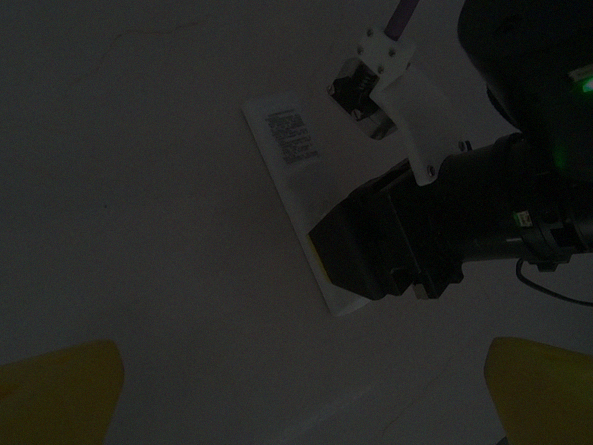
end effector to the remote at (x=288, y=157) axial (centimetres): 20.2
